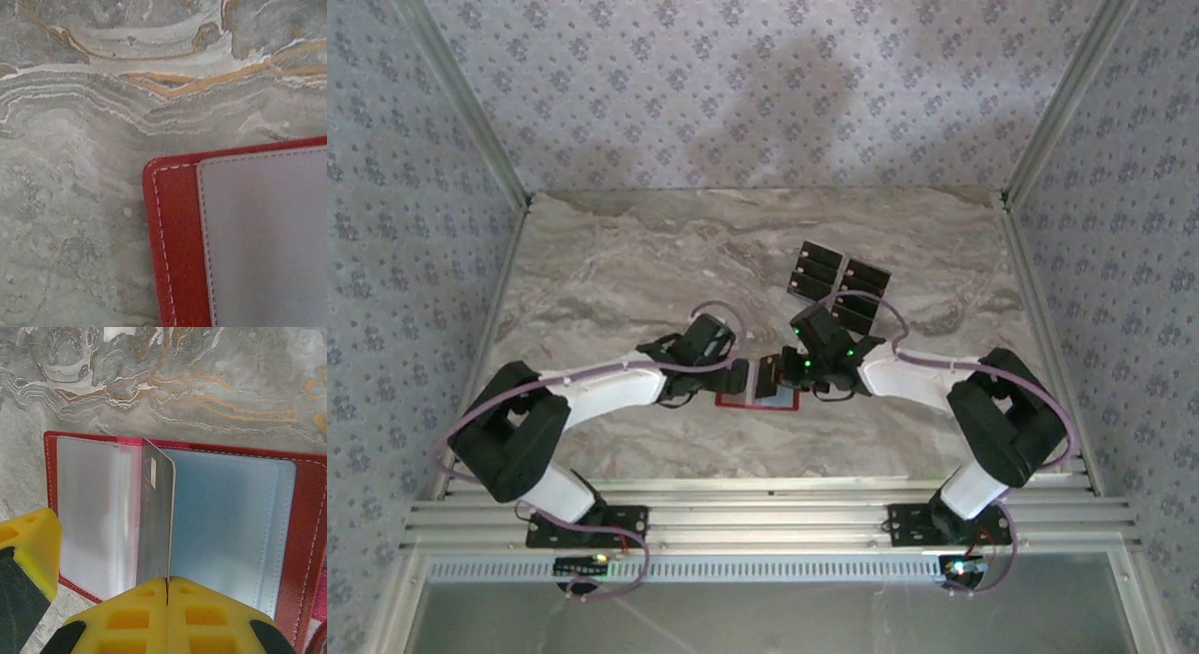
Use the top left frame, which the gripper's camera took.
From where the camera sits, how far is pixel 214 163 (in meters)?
0.119

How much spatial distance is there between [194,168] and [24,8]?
0.068m

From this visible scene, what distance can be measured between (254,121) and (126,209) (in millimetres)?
45

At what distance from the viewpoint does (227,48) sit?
0.127 metres

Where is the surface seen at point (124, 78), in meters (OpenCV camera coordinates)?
(-0.012, -0.025, 0.123)

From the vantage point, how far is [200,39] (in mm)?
126

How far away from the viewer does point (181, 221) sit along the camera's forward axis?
11.7 centimetres

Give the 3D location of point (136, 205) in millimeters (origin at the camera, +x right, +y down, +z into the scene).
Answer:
(-8, 12, 121)

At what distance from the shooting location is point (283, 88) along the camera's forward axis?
0.129m

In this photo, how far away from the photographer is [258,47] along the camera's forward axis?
0.128 m

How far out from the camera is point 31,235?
0.116 meters

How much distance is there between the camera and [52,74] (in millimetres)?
120

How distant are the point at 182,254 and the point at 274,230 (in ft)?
0.087

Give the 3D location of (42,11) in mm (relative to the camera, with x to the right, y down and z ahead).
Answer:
(-35, -45, 121)

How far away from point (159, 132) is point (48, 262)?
48 millimetres

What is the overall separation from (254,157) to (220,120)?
15 mm

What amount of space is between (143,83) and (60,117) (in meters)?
0.026

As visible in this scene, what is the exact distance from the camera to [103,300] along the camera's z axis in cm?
11.8
